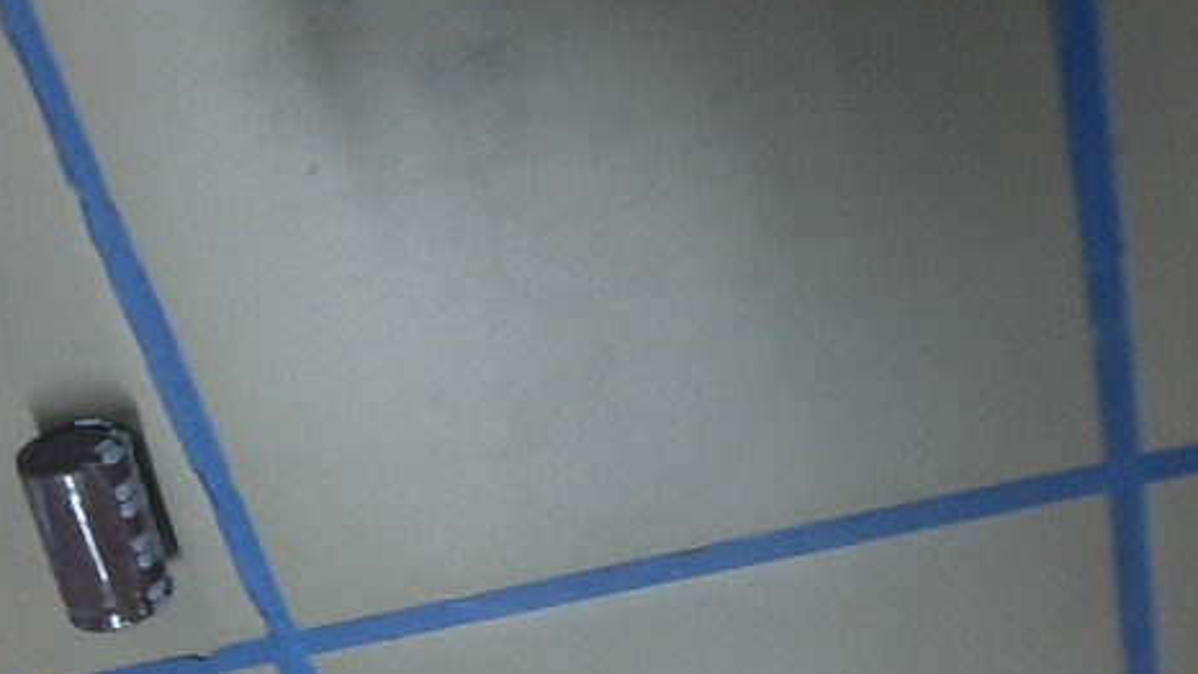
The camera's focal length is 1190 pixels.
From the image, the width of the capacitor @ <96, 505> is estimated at 1.2 inches.
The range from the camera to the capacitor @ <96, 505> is 12.2 inches.
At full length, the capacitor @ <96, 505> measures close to 2.2 inches.
